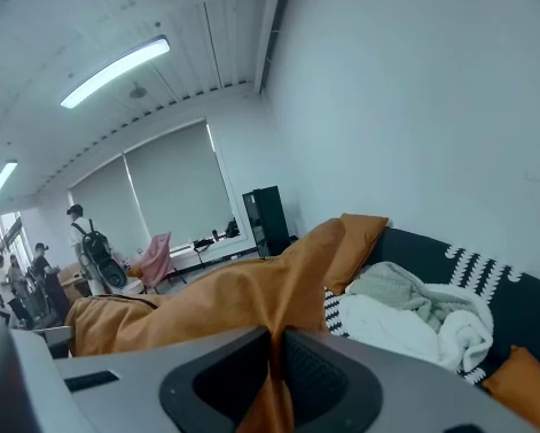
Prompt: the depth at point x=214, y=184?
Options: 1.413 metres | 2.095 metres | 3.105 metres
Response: 3.105 metres

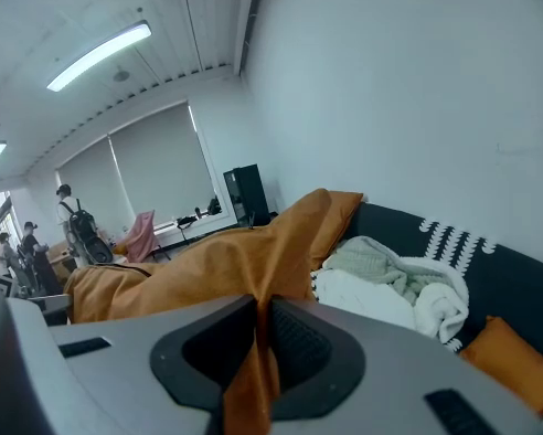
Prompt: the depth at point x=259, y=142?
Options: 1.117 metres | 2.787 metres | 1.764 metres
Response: 2.787 metres

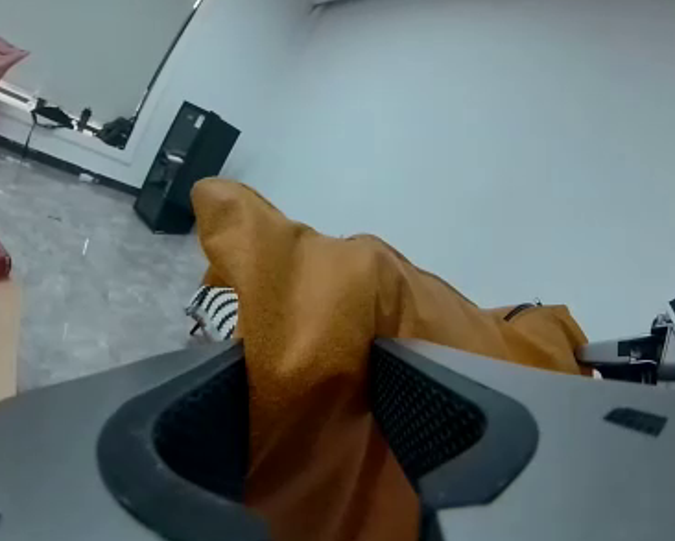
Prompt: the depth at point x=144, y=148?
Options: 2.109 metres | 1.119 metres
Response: 2.109 metres

